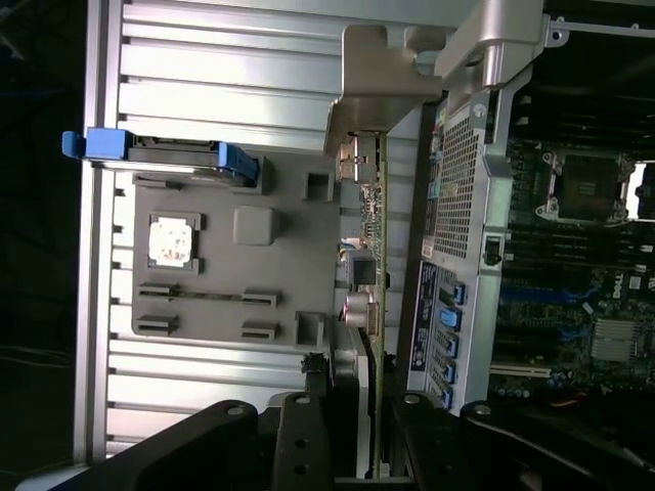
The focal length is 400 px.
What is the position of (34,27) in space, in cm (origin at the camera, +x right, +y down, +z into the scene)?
(-90.6, -69.4, 123.7)

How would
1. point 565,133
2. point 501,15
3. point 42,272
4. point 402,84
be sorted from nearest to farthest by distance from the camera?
point 402,84, point 501,15, point 565,133, point 42,272

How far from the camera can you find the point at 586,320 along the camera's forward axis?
430 mm

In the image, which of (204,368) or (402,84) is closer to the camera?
(402,84)

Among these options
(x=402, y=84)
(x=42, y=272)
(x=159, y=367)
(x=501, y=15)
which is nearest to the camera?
(x=402, y=84)

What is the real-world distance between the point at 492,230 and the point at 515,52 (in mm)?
118

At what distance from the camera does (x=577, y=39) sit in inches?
10.83

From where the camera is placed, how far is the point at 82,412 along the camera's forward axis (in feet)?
1.493

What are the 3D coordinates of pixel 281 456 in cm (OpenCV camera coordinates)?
(-0.9, 4.0, 7.9)

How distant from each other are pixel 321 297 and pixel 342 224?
82 mm

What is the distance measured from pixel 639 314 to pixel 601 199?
133 millimetres

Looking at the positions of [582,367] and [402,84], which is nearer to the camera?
[402,84]

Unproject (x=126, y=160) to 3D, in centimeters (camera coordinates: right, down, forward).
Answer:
(-14.0, -6.3, 28.0)

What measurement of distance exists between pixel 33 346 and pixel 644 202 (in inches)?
64.88

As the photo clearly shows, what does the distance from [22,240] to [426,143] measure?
1408mm

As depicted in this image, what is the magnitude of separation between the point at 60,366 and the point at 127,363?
3.733ft

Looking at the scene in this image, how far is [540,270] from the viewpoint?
0.425 metres

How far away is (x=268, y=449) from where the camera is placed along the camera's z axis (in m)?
0.097

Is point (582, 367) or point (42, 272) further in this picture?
point (42, 272)

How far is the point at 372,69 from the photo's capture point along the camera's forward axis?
95 mm

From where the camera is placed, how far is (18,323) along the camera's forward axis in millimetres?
1329

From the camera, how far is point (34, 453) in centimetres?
137.0

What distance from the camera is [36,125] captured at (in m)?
1.260
